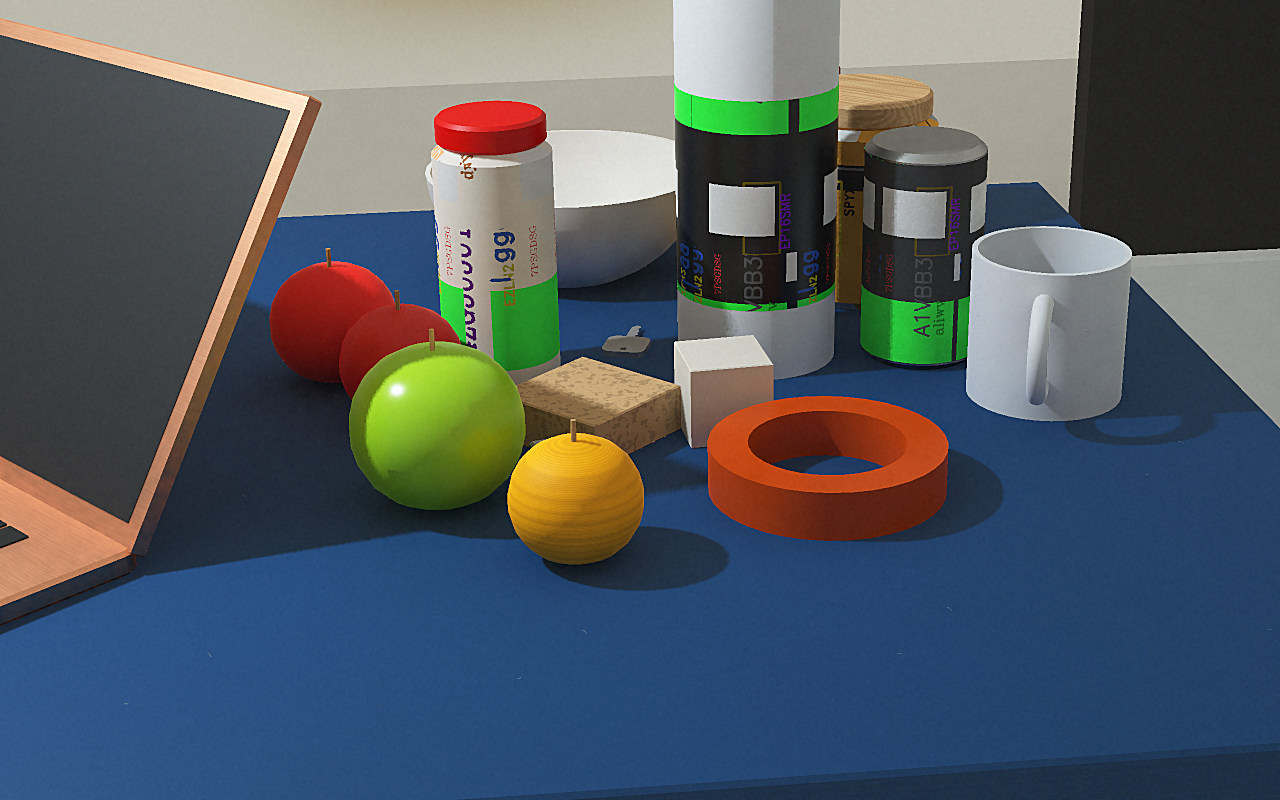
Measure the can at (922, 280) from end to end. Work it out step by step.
True size ≈ 13.2 cm
Opposite edges: (921, 369), (926, 126)
Size in pixels = √((926 - 921)² + (369 - 126)²) = 243 px
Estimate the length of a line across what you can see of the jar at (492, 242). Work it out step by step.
True size ≈ 6.2 cm
Opposite edges: (437, 245), (555, 240)
Size in pixels = √((555 - 437)² + (245 - 240)²) = 118 px
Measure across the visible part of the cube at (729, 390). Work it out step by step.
True size ≈ 4.6 cm
Opposite edges: (681, 395), (772, 387)
Size in pixels = √((772 - 681)² + (395 - 387)²) = 91 px
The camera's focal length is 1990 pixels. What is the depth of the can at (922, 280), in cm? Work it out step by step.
Depth = focal length × true size / size in pixels = 1990 × 13.2 / 243 = 108.1 cm
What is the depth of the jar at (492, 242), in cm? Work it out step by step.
Depth = focal length × true size / size in pixels = 1990 × 6.2 / 118 = 104.6 cm
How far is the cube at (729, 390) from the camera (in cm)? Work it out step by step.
Depth = focal length × true size / size in pixels = 1990 × 4.6 / 91 = 100.6 cm
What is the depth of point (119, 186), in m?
0.96
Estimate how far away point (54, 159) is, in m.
1.00
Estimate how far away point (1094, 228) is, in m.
3.88
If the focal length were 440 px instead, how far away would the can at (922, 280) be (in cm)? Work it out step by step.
Depth = focal length × true size / size in pixels = 440 × 13.2 / 243 = 23.9 cm
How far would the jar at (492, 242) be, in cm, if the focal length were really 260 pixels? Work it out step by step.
Depth = focal length × true size / size in pixels = 260 × 6.2 / 118 = 13.7 cm
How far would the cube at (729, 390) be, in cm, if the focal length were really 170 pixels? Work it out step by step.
Depth = focal length × true size / size in pixels = 170 × 4.6 / 91 = 8.6 cm
